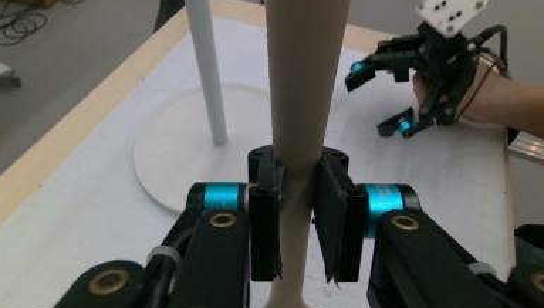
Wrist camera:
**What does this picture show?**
A black two-fingered gripper holds a pale upright post over a table, with another white post on a round base behind it and a hand with a second gripper at the upper right.

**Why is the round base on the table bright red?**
The round base isn't red; it's white.

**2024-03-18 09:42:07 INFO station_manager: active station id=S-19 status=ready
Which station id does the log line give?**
S-19

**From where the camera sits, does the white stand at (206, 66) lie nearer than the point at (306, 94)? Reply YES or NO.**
NO

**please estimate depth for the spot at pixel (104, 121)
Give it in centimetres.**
41.0 cm

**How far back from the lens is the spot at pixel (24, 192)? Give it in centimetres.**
35.7 cm

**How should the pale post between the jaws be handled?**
Grip it firmly from both sides and keep it upright while moving it slowly.

